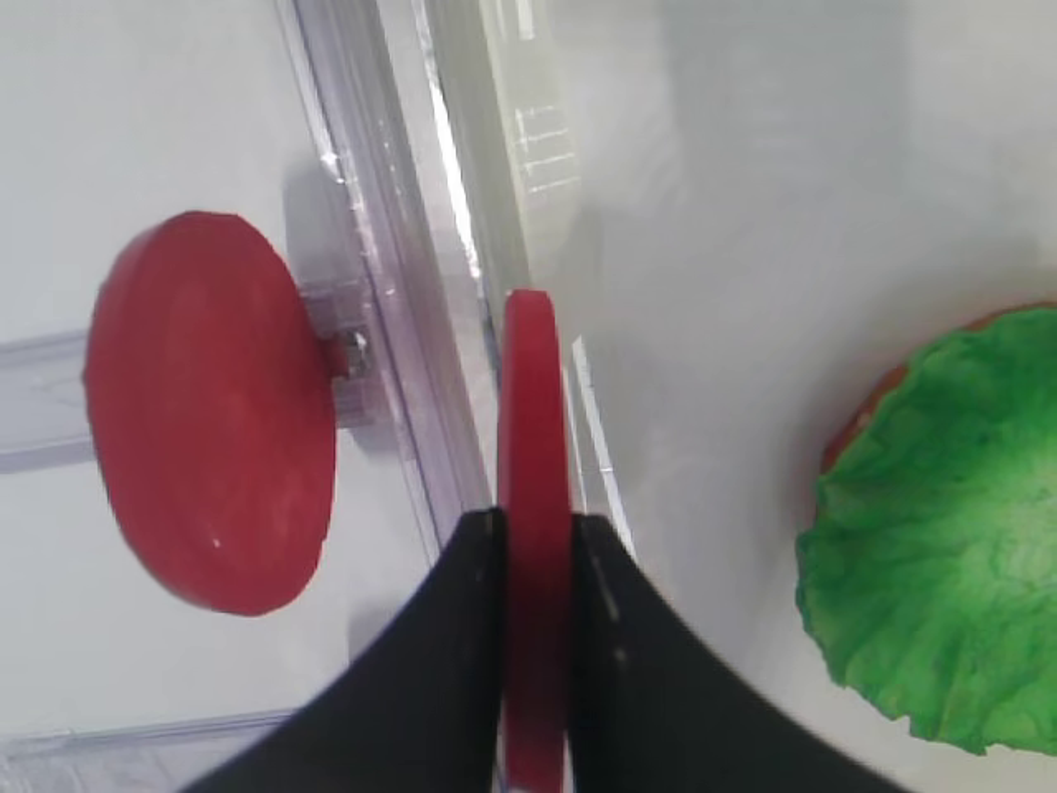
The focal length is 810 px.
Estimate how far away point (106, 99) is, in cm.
19.3
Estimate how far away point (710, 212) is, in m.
0.190
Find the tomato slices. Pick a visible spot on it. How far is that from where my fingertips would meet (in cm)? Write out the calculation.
Where the fingertips would meet: at (537, 547), depth ≈ 12.1 cm
Tomato slices: at (208, 435), depth ≈ 14.4 cm
Ahead = object depth − fingertip depth = 14.4 − 12.1 = 2.3 cm
Right of the fingertips ≈ -5.8 cm
Down from the fingertips ≈ -1.5 cm
Straight-line distance = √(ahead² + right² + down²) = √(2.3² + (-5.8)² + (-1.5)²) = 6.4 cm
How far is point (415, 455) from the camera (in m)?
0.217
